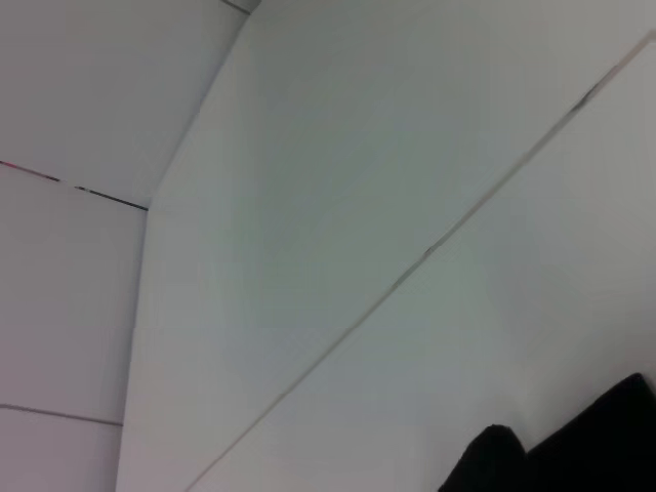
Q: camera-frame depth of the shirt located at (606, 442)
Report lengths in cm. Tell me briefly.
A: 22.2 cm.
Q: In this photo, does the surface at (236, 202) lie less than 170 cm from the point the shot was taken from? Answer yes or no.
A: Yes.
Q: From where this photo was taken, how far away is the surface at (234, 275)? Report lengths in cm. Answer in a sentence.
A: That's 63.1 cm.
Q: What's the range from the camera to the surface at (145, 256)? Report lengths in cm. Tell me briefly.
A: Close to 102.7 cm.
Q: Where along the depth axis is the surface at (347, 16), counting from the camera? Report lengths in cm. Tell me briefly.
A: Close to 56.4 cm.
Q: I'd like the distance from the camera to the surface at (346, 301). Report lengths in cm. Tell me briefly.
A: Somewhere near 42.0 cm.
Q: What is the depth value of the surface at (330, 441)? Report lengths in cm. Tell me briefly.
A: 38.8 cm or so.
